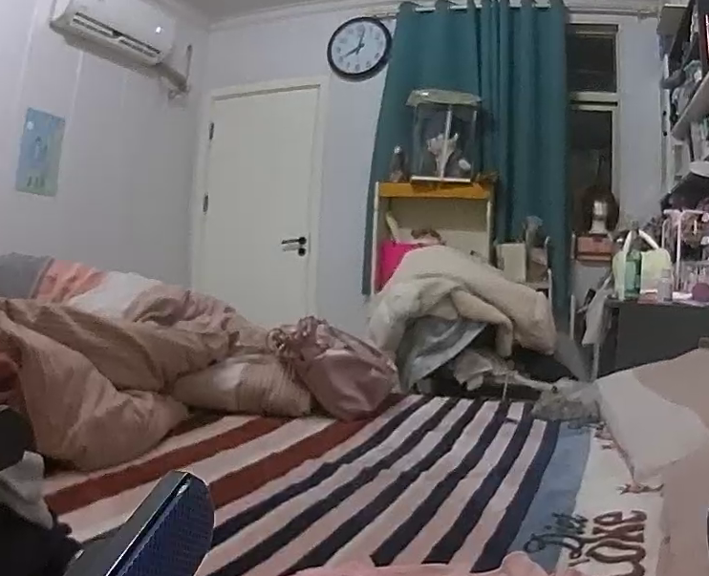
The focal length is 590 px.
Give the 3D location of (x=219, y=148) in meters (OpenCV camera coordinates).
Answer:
(-0.932, -0.934, 3.836)

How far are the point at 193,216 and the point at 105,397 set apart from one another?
10.108 ft

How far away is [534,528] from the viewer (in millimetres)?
734

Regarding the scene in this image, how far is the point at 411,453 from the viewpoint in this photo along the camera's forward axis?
109.8 cm

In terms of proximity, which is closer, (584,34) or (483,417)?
(483,417)

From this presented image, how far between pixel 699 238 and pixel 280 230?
8.003ft

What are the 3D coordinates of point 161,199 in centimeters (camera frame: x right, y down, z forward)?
(-124.1, -56.3, 359.2)

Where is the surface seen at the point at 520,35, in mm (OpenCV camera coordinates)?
(897, -1454, 3040)

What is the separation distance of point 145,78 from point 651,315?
3.143 meters

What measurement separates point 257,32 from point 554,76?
6.677 ft

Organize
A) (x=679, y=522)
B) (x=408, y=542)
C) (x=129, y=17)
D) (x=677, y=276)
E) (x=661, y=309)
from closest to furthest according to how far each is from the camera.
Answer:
(x=679, y=522)
(x=408, y=542)
(x=661, y=309)
(x=677, y=276)
(x=129, y=17)

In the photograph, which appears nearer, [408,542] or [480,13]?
[408,542]

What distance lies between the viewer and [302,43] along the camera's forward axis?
11.940 feet

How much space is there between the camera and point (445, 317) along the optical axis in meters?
2.067

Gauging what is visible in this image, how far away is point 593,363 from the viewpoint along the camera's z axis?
1.824 m

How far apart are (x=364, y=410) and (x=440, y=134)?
7.051 ft

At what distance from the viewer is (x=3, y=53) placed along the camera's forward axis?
7.543ft

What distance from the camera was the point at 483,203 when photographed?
3051mm

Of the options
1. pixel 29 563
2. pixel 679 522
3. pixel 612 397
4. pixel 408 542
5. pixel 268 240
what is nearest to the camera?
pixel 29 563

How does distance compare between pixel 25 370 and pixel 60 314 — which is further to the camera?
pixel 60 314

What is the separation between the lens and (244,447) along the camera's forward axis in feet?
3.582

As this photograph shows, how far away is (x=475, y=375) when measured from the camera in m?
2.068

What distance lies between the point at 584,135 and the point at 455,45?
91.5 centimetres
